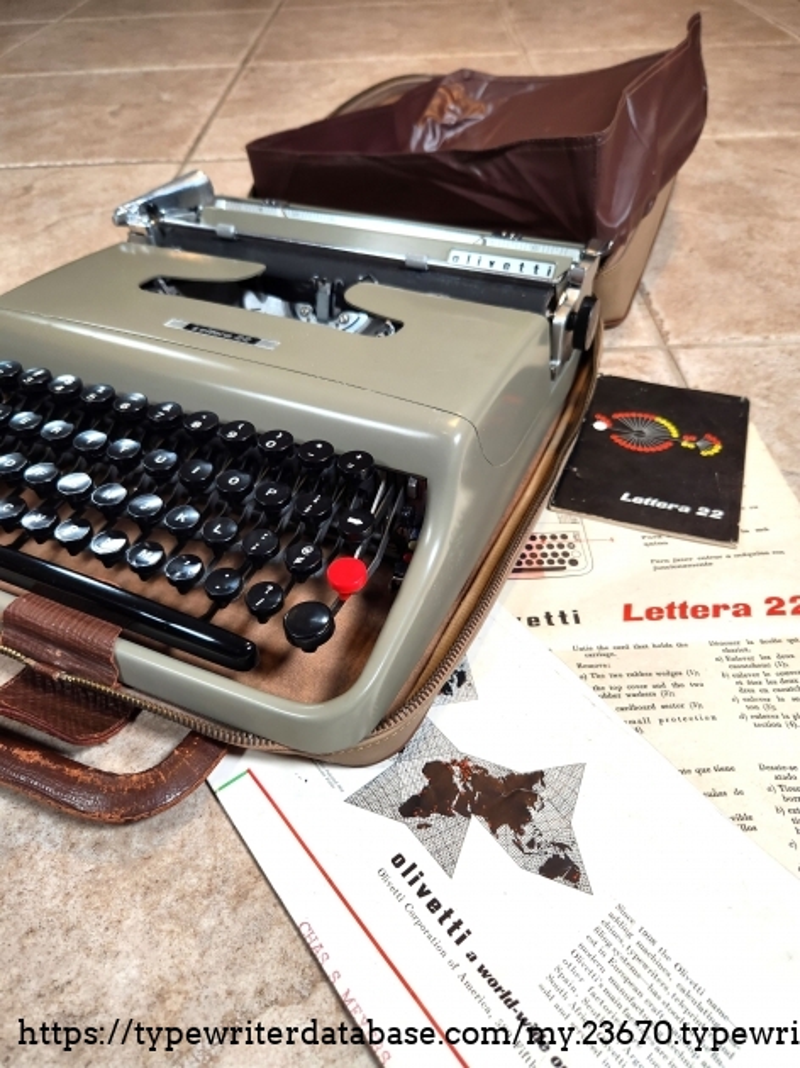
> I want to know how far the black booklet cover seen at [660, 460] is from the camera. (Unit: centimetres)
75.0
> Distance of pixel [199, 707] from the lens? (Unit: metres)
0.561
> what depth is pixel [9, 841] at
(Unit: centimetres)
56.3
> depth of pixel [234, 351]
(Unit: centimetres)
63.0
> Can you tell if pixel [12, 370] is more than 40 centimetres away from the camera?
yes
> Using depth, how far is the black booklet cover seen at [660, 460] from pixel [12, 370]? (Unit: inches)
16.7
